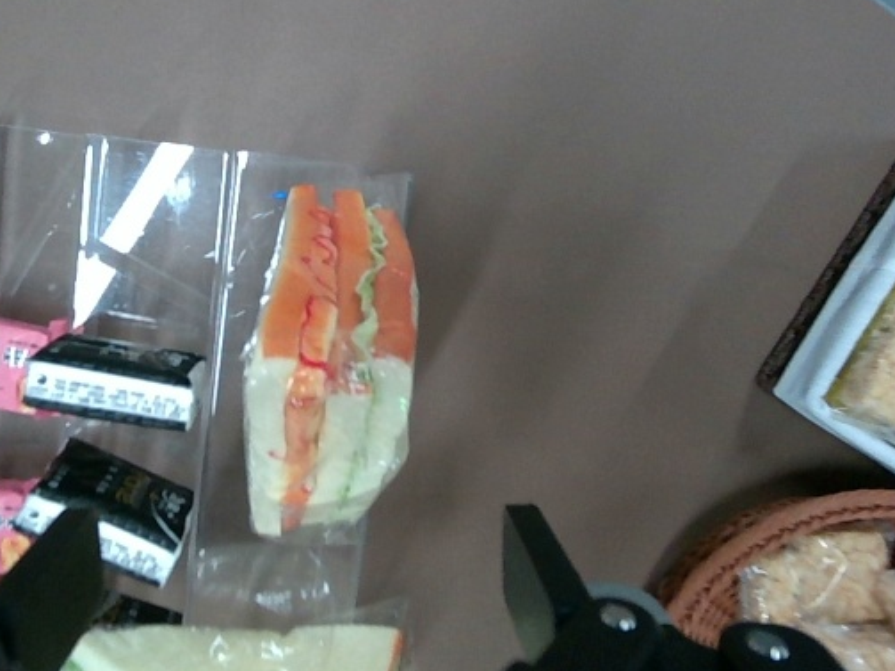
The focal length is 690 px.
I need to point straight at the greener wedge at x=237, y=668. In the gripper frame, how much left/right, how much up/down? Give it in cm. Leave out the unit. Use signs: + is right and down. (-3.8, 12.6)
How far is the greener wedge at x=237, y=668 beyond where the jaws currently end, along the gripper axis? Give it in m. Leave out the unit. 0.114
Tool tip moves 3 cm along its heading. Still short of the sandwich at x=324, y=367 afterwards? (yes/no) Yes.
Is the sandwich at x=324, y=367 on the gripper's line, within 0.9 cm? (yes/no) No.
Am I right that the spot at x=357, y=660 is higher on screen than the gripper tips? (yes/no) No.
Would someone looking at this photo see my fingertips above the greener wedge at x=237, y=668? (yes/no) Yes.
